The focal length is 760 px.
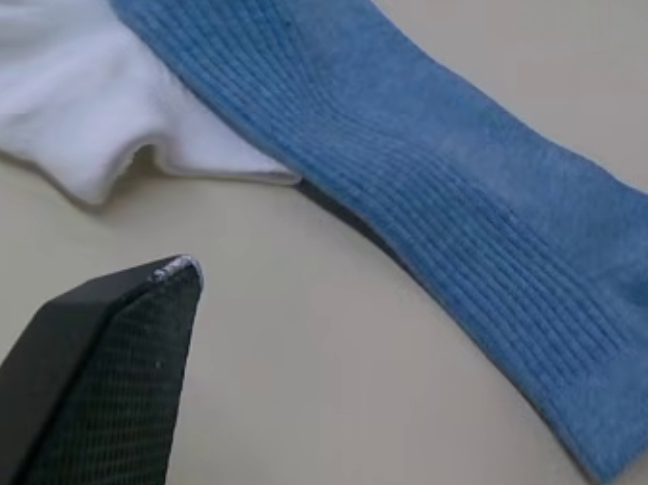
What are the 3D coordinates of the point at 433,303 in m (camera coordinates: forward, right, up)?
(0.172, 0.025, -0.014)

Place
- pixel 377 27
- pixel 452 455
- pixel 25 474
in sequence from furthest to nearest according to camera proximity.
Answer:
pixel 377 27
pixel 452 455
pixel 25 474

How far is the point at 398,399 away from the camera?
0.154 meters

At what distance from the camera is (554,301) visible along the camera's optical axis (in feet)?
0.582

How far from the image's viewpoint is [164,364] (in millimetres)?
90

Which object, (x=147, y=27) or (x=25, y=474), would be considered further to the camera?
(x=147, y=27)

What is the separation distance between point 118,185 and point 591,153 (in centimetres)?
14.7

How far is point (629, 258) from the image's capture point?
0.193m

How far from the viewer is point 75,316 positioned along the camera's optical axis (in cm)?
7.6

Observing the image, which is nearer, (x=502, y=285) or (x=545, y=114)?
(x=502, y=285)

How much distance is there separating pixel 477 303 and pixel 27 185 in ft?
0.330

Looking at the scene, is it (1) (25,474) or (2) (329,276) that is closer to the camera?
(1) (25,474)

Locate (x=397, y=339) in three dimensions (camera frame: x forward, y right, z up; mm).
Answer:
(163, 16, -21)

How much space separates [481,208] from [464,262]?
0.018 metres

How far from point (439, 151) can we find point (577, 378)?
68 mm

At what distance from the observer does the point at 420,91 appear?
0.696 feet

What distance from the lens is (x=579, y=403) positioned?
161 millimetres

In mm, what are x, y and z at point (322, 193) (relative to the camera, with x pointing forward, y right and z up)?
(183, 0, 12)

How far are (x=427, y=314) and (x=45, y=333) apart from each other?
0.108 metres

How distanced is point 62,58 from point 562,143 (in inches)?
5.78

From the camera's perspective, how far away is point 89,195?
0.519 feet

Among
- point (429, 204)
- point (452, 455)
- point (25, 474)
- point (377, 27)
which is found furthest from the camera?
point (377, 27)

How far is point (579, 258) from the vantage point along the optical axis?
0.617 ft
